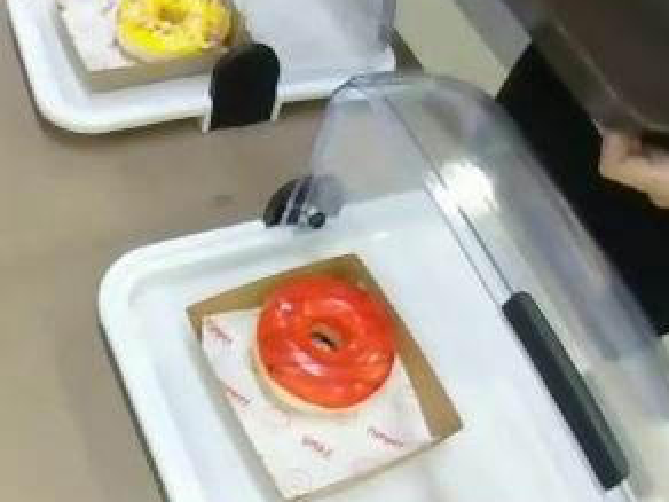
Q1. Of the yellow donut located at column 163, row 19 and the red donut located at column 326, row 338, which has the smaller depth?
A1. the red donut

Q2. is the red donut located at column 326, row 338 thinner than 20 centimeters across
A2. yep

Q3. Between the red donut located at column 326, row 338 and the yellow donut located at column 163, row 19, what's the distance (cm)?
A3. approximately 31.3 centimeters

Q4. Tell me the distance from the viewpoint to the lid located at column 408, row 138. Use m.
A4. approximately 0.411 meters

